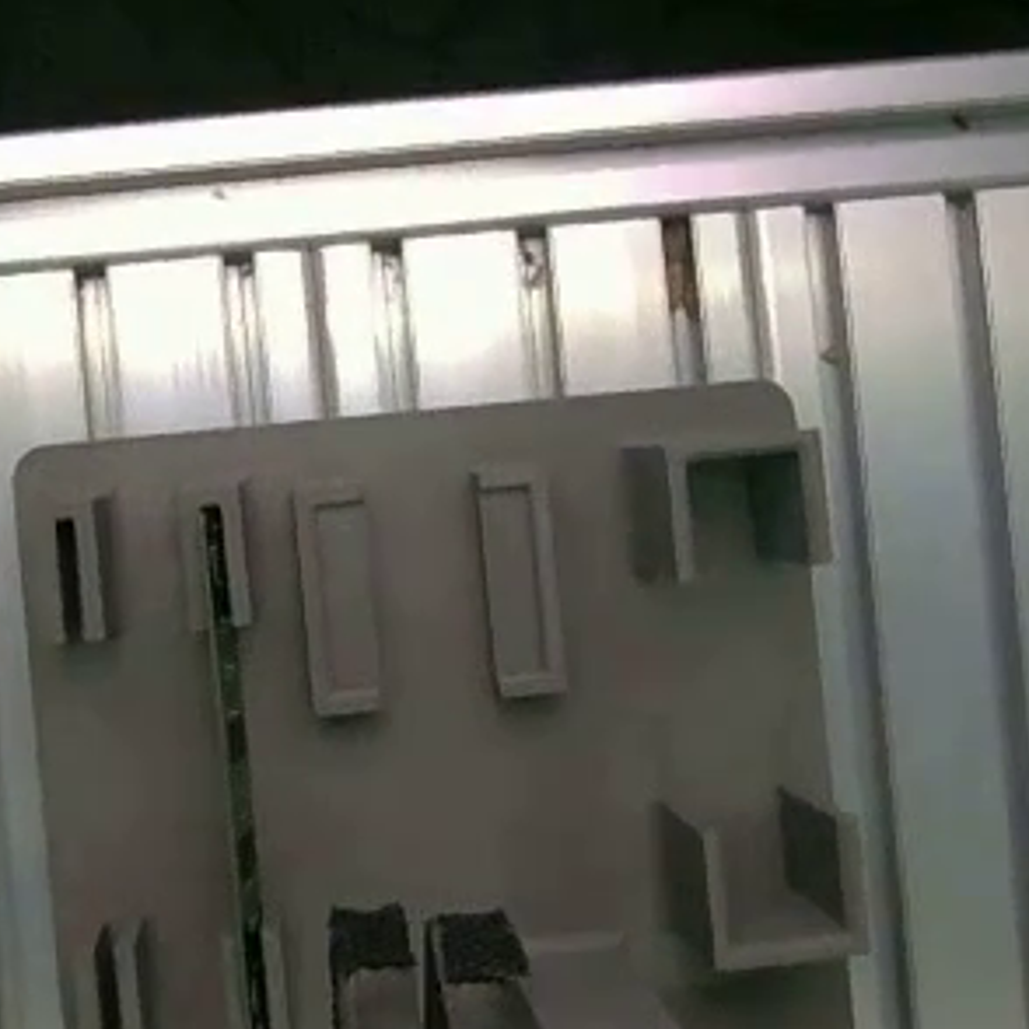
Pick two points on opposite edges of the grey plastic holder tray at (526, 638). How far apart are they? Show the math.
Physical size: about 20.4 cm
Edges: (46, 792), (820, 722)
Size in pixels = sqrt((820 - 46)^2 + (792 - 722)^2) = 777 px
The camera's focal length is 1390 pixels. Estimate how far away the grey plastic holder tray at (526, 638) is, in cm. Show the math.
Depth = focal length * physical size / size in pixels = 1390 * 20.4 / 777 = 36.5 cm
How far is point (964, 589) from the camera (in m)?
0.38
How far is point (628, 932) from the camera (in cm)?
36.3
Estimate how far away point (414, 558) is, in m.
0.36
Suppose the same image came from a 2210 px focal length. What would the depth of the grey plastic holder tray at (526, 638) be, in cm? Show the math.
Depth = focal length * physical size / size in pixels = 2210 * 20.4 / 777 = 58.0 cm
